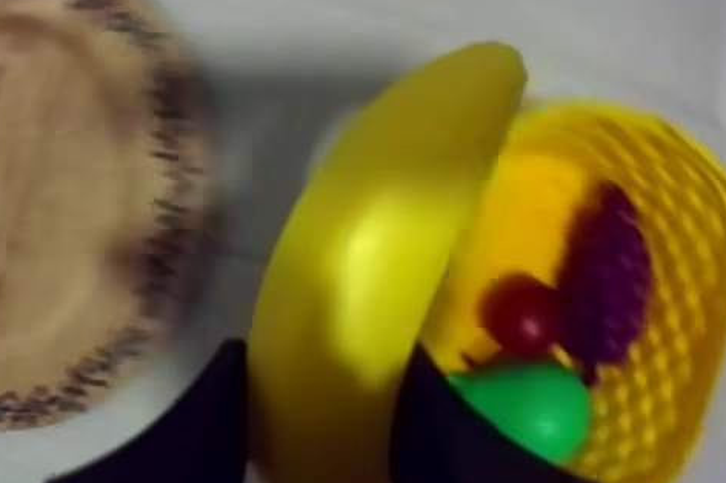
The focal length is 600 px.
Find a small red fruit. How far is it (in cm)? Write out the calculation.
Location: (520, 311)
Edges: (519, 274), (519, 359)
Size in the image = 359 − 274 = 85 px
Real size ≈ 4.9 cm
Depth = focal length × real size ÷ size in the image = 600 × 4.9 ÷ 85 = 34.6 cm
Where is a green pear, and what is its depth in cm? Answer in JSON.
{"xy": [528, 405], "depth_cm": 30.6}
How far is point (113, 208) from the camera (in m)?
0.324
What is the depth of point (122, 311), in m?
0.322
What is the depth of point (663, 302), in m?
0.326
